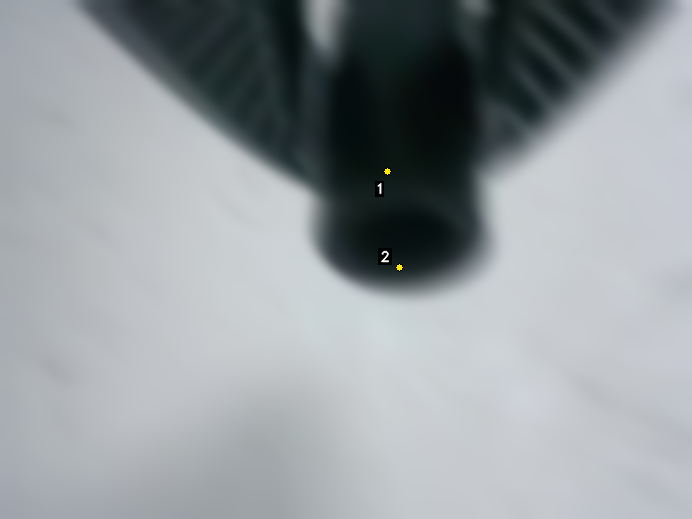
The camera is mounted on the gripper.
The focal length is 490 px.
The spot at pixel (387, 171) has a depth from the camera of 3 inches.
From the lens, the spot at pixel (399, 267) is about 4 inches away.
